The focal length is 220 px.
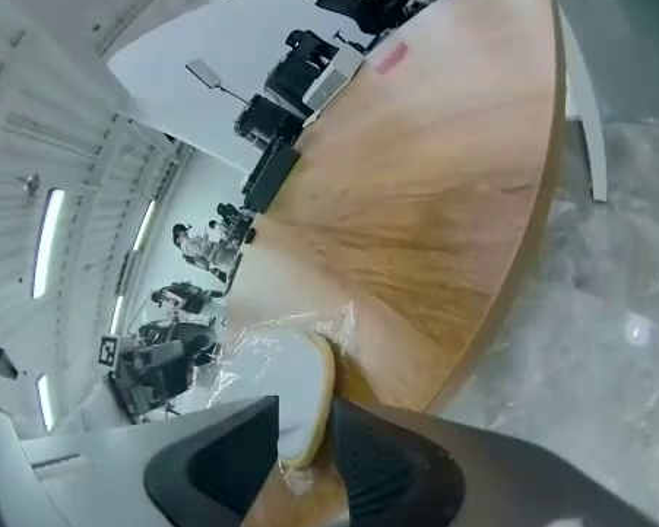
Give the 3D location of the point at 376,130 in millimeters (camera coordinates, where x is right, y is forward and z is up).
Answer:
(72, 317, 202)

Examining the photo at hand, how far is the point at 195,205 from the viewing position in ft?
13.498

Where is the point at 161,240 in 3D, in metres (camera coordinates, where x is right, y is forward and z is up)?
(-3.481, 3.915, 0.595)

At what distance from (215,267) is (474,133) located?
10.027 feet

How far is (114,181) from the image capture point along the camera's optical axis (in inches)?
95.37

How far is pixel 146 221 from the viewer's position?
144.11 inches

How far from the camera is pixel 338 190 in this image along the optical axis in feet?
1.123

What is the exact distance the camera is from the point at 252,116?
2308 mm

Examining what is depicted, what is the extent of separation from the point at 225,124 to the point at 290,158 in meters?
2.389

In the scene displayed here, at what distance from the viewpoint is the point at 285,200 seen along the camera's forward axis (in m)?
0.588

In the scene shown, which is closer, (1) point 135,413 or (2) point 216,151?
(1) point 135,413

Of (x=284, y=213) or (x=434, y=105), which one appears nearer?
(x=434, y=105)

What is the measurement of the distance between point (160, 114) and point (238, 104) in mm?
954

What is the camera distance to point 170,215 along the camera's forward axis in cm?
394.8

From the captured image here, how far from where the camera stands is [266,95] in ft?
8.539

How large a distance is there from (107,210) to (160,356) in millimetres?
4009

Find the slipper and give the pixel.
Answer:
(309, 393)

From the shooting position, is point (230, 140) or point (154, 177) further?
point (154, 177)
